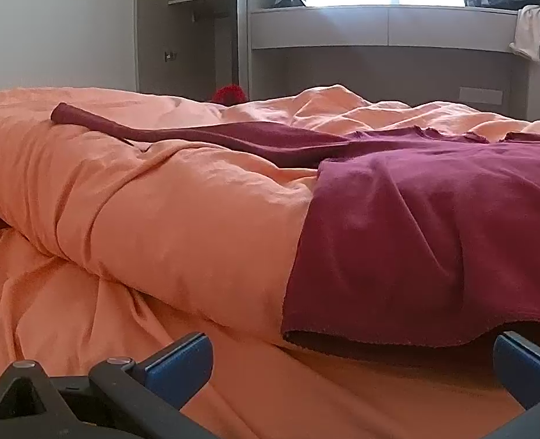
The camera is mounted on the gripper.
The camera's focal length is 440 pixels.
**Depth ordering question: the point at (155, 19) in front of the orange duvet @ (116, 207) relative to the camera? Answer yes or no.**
No

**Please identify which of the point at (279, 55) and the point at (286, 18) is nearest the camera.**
The point at (286, 18)

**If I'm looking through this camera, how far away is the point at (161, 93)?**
~238 centimetres

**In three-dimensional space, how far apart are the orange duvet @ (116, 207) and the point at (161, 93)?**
~213 centimetres

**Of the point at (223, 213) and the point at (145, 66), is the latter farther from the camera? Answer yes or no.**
Yes

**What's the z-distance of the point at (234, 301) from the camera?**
~34 centimetres

